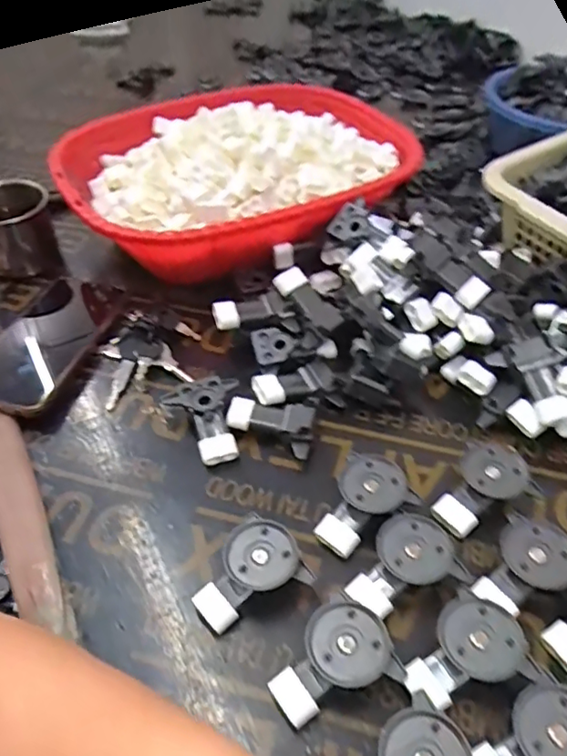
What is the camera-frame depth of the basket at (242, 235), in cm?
62.4
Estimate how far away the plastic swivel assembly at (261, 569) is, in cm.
35.3
